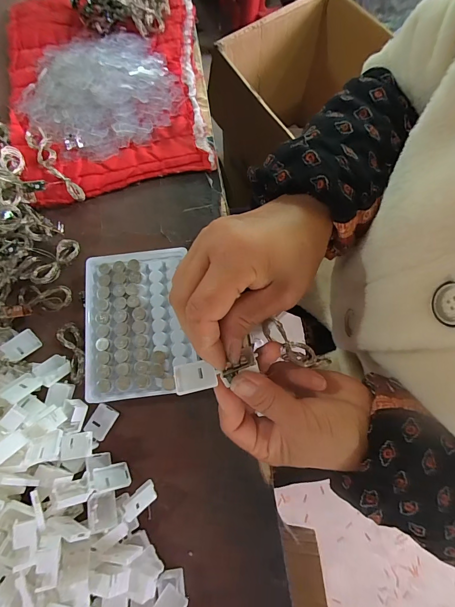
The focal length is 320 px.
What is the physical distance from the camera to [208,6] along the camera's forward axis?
4.035ft

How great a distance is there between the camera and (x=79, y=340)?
29.8 centimetres

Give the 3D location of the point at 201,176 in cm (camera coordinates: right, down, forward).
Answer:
(-2.9, -13.8, 34.7)

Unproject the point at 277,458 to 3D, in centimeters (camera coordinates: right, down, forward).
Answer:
(3.5, 11.0, 22.7)

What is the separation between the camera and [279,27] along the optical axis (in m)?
0.75

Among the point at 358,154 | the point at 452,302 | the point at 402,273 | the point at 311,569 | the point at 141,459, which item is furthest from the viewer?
the point at 311,569

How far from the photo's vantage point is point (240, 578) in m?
0.25

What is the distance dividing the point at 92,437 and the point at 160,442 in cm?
5.9

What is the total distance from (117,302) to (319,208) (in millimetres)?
185

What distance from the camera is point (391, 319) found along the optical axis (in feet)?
0.69

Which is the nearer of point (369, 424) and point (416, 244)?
point (416, 244)

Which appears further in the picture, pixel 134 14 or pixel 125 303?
pixel 134 14

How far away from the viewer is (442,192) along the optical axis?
0.550ft

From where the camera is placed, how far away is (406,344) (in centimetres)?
20.6

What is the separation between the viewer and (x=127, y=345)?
277 mm

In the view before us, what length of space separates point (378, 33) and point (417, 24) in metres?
0.80

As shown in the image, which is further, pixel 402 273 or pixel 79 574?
pixel 79 574

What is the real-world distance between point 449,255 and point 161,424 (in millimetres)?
243

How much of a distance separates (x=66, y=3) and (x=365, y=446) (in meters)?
0.60

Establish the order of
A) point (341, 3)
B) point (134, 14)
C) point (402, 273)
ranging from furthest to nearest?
point (341, 3) > point (134, 14) > point (402, 273)

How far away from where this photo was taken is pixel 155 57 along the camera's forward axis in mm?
384

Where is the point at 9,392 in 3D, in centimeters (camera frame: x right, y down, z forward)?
(-17.3, 7.0, 25.3)

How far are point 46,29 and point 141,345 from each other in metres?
0.42
